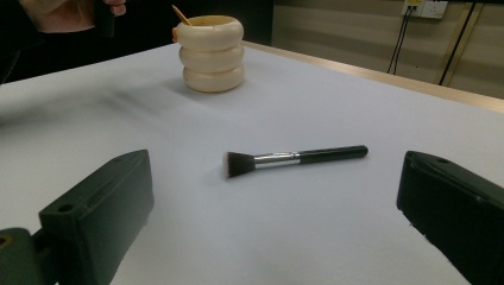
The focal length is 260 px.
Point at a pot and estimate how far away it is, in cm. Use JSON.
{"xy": [212, 54], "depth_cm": 36.9}
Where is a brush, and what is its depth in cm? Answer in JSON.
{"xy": [291, 158], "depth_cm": 25.8}
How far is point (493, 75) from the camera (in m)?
1.14
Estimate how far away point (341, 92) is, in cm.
39.5
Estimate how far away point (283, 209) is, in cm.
21.8
